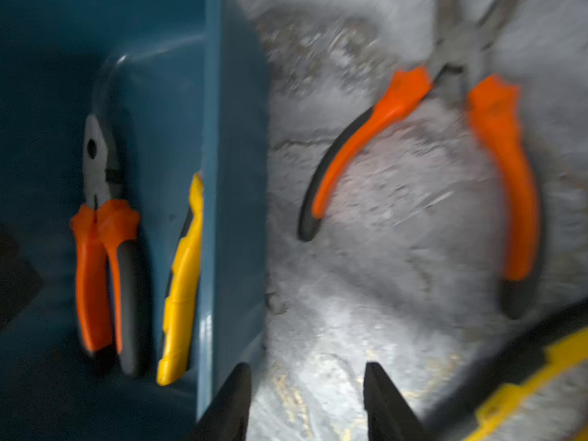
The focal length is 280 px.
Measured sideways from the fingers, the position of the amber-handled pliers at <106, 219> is 13 centimetres left.
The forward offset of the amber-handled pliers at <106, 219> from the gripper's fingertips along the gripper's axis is 10 centimetres.
